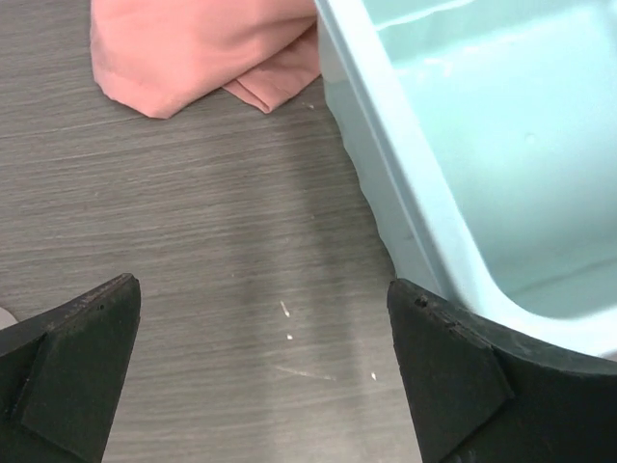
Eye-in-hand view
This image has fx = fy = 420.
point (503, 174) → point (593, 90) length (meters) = 0.09
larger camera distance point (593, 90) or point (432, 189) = point (593, 90)
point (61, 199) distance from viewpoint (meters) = 0.28
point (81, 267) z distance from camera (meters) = 0.27
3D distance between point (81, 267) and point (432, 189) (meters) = 0.23
